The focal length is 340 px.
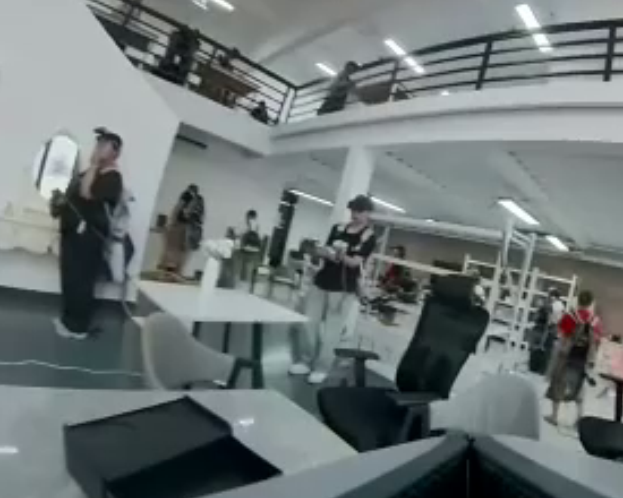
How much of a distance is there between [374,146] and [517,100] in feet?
6.023

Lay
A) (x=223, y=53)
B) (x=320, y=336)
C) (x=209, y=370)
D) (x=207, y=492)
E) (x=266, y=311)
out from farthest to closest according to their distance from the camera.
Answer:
(x=223, y=53), (x=320, y=336), (x=266, y=311), (x=209, y=370), (x=207, y=492)

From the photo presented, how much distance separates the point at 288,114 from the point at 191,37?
2.021 meters

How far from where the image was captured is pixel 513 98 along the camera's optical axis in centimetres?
236.9

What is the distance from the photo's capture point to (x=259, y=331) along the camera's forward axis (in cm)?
187.3

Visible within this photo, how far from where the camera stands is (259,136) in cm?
602.7

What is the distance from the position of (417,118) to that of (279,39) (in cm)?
500.1

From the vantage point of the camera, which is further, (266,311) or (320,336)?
(320,336)

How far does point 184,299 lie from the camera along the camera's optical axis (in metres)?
1.745

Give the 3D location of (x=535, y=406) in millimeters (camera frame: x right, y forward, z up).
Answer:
(760, 966, -588)

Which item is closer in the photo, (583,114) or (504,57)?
(583,114)

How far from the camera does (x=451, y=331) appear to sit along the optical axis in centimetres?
154.6

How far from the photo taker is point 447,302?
5.421 ft

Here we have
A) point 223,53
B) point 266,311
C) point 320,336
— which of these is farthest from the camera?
point 223,53

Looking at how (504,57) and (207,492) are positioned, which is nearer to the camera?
(207,492)

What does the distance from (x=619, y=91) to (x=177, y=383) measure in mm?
3105

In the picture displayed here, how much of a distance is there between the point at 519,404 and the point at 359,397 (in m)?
0.825

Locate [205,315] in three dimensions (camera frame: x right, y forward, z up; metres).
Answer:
(-0.455, 1.527, -0.272)

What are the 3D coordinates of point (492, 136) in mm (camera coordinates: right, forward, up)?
(1477, 2590, 1017)

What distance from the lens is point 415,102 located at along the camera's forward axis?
3.322 meters

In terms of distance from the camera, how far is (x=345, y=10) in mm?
5543

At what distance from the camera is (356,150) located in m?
4.158

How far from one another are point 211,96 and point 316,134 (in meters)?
2.017
